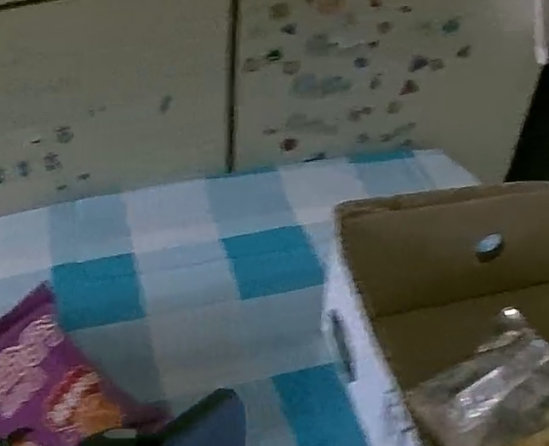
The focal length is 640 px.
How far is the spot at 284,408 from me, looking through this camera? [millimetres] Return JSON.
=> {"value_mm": 305}
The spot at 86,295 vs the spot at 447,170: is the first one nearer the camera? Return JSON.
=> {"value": true}
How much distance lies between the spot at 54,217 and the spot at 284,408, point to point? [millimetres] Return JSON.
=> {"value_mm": 205}
